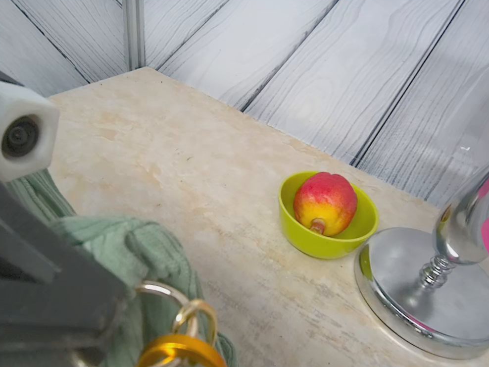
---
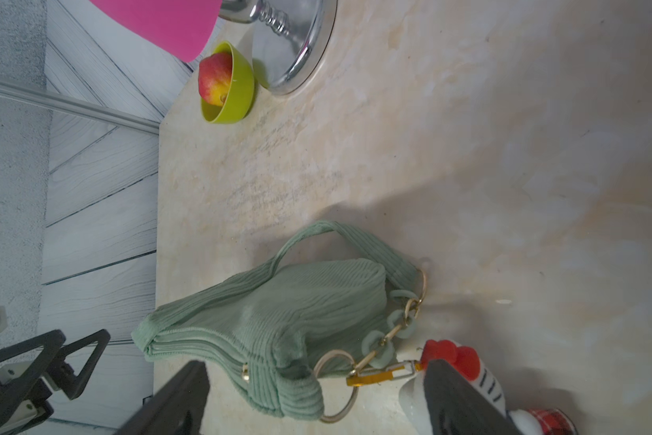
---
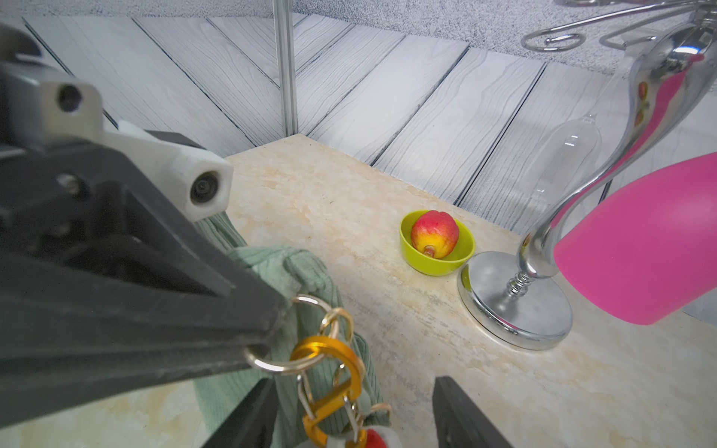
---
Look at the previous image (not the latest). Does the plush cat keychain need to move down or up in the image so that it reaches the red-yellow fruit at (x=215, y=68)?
up

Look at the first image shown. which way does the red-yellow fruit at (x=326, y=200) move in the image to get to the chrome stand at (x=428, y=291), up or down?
down

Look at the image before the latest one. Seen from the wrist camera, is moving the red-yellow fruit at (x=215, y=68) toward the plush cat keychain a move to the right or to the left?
right

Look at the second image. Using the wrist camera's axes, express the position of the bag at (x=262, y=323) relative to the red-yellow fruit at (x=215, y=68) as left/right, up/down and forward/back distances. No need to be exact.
right by 111 mm / down by 248 mm / back by 219 mm

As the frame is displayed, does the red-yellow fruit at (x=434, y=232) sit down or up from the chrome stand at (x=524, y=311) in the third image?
up

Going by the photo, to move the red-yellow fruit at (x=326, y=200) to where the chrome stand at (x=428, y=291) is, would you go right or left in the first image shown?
right

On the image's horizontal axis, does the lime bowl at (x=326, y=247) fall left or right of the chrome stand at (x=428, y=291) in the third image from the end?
left

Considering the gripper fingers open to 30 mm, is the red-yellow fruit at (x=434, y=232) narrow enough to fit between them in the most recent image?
no

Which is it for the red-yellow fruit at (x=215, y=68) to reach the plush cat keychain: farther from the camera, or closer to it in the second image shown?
closer

